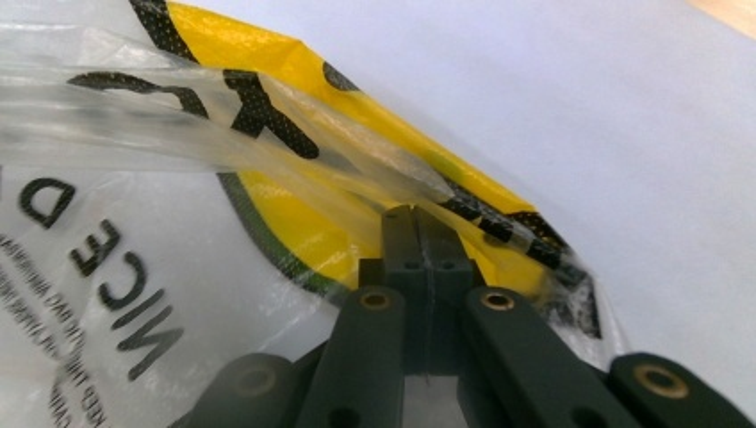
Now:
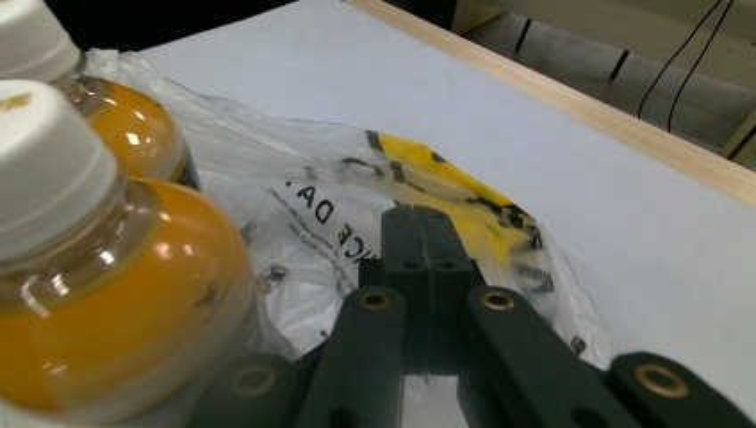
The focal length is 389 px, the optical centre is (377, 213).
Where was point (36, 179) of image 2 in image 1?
out of view
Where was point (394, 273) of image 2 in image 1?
on the gripper
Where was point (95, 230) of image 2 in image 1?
moved
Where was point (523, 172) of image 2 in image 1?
[480, 45]
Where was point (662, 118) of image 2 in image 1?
out of view
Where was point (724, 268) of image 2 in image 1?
out of view
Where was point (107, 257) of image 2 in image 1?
out of view
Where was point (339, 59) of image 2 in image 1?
out of view
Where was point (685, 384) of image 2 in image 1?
on the gripper
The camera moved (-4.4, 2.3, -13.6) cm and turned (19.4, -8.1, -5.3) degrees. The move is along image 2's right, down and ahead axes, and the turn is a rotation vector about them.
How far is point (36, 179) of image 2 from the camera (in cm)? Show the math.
In image 1: out of view, so can't triangulate
Estimated depth ≈ 6.0 cm
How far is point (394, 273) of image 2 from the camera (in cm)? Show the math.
In image 1: it moves with the camera, so can't triangulate
Estimated depth ≈ 8.0 cm
